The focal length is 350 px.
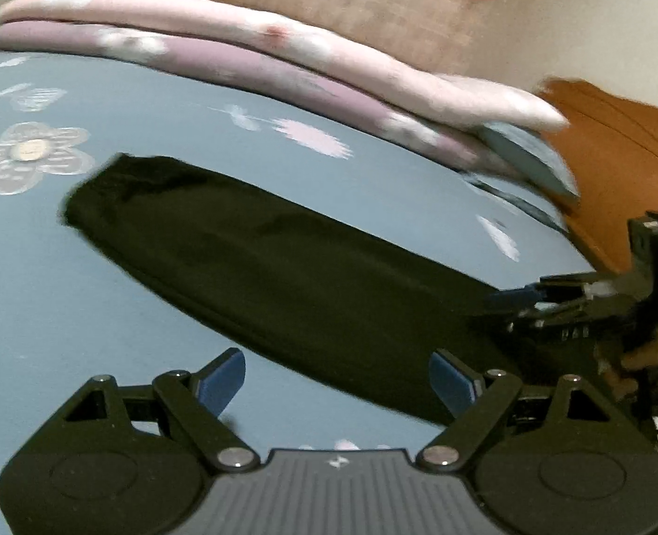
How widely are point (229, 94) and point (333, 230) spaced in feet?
1.662

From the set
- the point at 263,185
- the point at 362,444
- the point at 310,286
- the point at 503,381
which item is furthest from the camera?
the point at 263,185

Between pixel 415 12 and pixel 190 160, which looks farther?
pixel 415 12

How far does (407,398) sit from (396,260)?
0.172 metres

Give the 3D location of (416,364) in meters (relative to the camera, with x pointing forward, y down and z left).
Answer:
(0.266, 0.078, -0.070)

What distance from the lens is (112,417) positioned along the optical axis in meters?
0.064

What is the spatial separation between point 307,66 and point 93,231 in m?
0.750

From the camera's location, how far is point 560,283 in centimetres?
26.1

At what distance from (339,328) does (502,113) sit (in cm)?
88.4

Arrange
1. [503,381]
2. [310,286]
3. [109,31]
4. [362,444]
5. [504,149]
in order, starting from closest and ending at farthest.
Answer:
[503,381] → [362,444] → [310,286] → [109,31] → [504,149]

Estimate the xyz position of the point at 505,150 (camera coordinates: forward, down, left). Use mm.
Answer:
(903, -353, -527)

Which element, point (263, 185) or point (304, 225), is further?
point (263, 185)

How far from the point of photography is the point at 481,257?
0.512 meters

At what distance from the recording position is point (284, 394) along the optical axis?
214 millimetres

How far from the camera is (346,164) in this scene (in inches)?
22.99

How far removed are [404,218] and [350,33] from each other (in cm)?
210.3

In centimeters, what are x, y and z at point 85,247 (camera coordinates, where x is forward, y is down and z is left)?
(22.9, -1.6, 19.6)

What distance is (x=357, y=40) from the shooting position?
6.563 feet

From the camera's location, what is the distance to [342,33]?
1.962 m

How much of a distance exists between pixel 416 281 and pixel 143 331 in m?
0.263

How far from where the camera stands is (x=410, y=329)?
296mm

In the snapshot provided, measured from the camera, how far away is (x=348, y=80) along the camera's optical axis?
807 mm

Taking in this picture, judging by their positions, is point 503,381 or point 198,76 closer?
point 503,381
